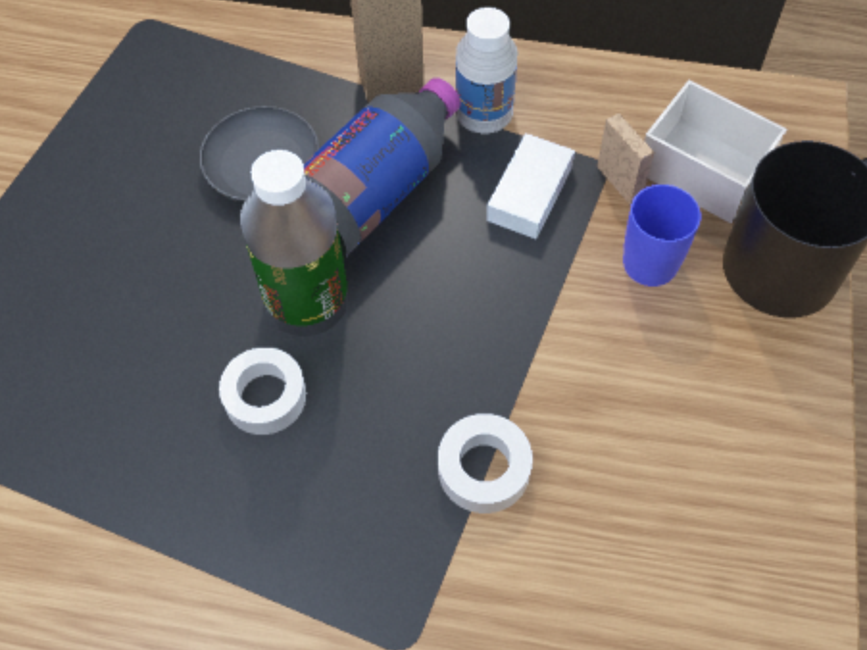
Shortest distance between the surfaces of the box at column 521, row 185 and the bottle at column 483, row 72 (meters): 0.026 m
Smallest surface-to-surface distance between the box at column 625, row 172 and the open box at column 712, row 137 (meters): 0.012 m
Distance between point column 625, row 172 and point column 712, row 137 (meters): 0.096 m
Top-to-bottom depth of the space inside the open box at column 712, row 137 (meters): 0.043 m
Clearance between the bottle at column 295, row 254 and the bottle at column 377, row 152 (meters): 0.005 m
